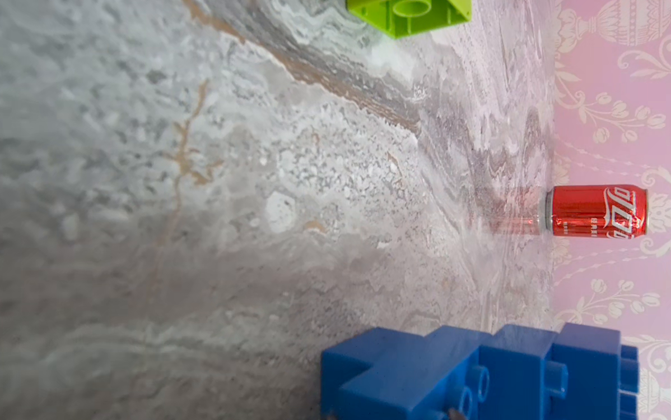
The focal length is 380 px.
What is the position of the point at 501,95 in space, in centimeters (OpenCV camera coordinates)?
(13.3, -8.5, 28.4)

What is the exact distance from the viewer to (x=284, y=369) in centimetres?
10.4

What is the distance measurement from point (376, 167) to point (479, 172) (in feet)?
0.42

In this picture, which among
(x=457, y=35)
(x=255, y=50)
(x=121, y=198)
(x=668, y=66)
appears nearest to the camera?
(x=121, y=198)

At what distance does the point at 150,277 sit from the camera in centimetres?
7.7

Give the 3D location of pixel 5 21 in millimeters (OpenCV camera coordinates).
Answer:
(-46, -25, 62)

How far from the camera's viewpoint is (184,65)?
0.270ft

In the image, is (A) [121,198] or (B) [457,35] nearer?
(A) [121,198]

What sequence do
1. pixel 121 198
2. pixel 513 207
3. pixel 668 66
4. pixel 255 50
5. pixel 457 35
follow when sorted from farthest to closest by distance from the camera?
pixel 668 66 → pixel 513 207 → pixel 457 35 → pixel 255 50 → pixel 121 198

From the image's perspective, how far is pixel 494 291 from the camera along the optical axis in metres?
0.27

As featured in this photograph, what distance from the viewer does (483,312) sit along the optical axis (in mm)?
249

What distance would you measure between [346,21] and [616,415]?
0.14m

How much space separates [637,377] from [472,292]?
124 millimetres

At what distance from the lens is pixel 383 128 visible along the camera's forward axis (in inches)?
5.65

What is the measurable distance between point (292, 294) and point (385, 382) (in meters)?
0.03

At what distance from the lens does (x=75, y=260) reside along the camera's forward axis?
68mm

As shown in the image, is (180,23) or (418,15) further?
(418,15)

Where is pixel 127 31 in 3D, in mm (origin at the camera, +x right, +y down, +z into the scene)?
(-36, -30, 74)

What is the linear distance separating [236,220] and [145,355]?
30 millimetres

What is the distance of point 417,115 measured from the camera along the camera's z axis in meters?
0.17

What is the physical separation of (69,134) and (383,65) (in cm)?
10.5

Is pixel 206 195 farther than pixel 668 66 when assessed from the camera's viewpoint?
No

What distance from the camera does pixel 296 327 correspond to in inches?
4.22
